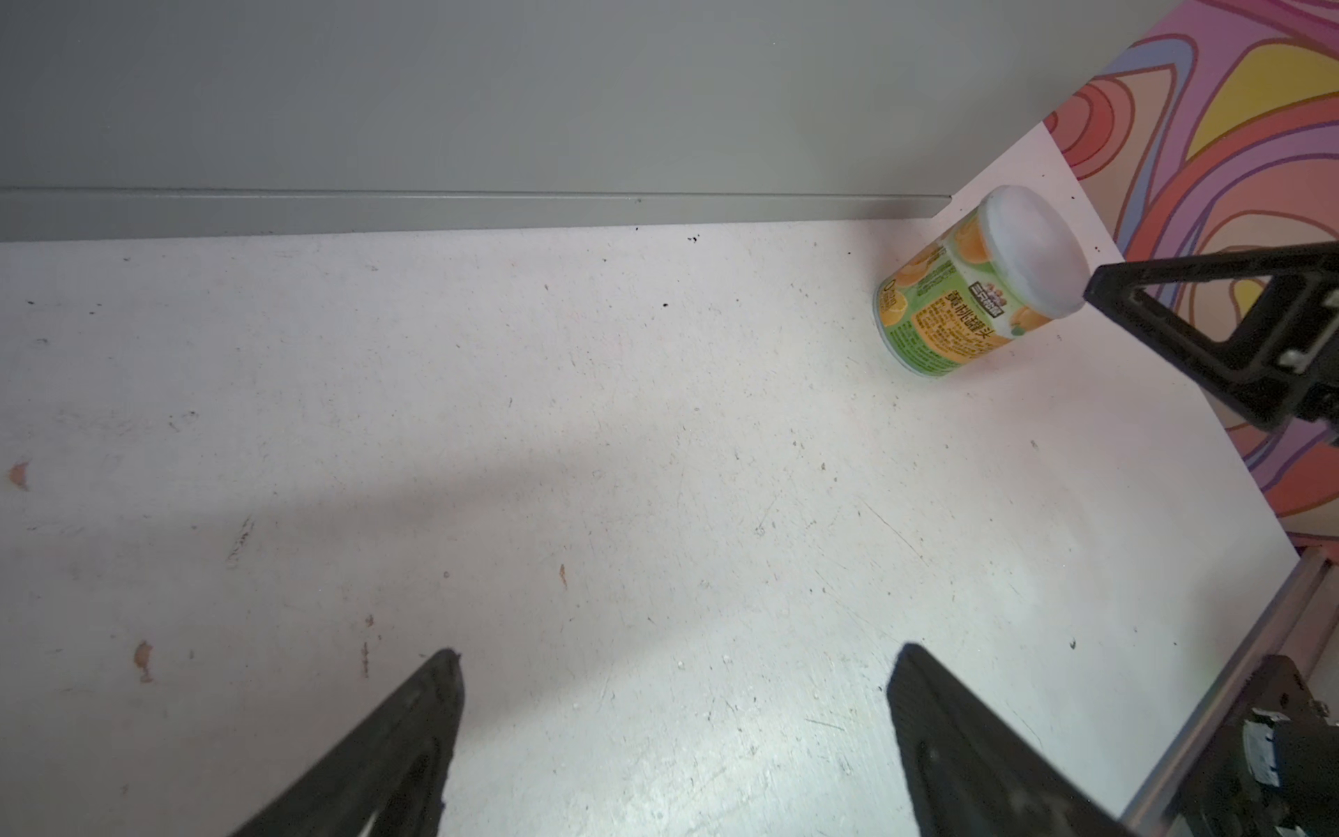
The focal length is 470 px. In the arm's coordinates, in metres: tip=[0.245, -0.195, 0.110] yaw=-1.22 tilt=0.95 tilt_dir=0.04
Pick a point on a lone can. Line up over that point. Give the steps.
Lone can: at (971, 290)
Spot straight below the gripper: (564, 660)
Gap right in the image ≈ 0.195 m
Gap up in the image ≈ 0.169 m
Image right, in the arm's axes = (cos(yaw), sin(yaw)) = (cos(-1.22), sin(-1.22)) = (0.344, -0.939)
Image up, in the arm's axes = (-sin(yaw), cos(yaw)) = (0.939, 0.344)
Move = gap right * image right + gap up * image up = 0.195 * (0.344, -0.939) + 0.169 * (0.939, 0.344) = (0.226, -0.125) m
Goal = tip + move = (0.245, -0.195) + (0.226, -0.125) = (0.471, -0.320) m
Length of the move = sqrt(0.226^2 + (-0.125)^2) = 0.258 m
Lined up already (within 0.02 m)? 0.258 >= 0.02, so no
